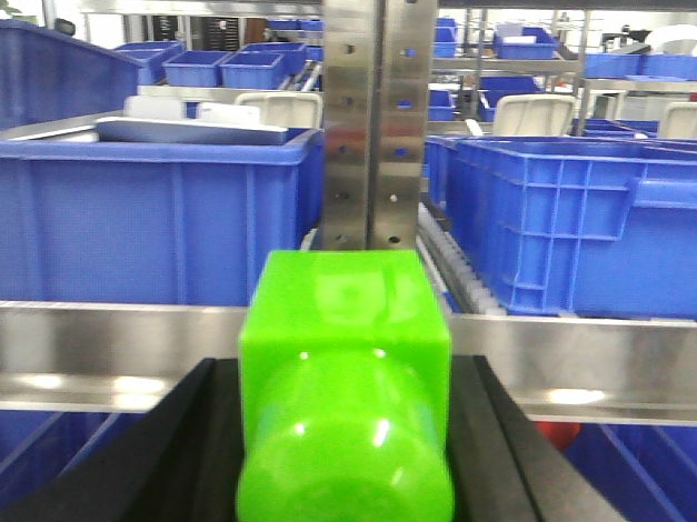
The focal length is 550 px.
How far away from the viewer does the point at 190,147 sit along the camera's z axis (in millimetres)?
502

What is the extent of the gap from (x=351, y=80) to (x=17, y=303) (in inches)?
15.16

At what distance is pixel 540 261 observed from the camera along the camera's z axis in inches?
21.84

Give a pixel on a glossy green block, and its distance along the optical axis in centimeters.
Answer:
(345, 383), 8.0 centimeters

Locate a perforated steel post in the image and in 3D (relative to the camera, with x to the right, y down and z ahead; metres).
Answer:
[369, 121], at (0.022, -0.146, 0.567)

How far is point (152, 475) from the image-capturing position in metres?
0.07

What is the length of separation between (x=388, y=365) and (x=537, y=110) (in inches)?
114.02

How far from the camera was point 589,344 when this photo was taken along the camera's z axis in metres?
0.52

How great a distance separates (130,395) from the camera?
1.664 feet

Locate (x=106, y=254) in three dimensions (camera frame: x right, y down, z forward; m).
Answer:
(-0.220, -0.006, 0.495)

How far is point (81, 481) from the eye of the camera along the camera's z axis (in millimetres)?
72

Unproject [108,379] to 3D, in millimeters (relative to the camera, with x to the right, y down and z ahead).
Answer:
(-225, 111, 516)

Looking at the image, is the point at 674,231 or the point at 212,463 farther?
the point at 674,231

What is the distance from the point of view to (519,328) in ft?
1.71

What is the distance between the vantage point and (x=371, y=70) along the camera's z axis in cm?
54.8

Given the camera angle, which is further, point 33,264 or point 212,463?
point 33,264

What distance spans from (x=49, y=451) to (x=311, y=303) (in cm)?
104.0

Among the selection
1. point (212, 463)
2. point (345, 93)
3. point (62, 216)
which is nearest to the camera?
point (212, 463)

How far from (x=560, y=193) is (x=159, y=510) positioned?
51.6 centimetres
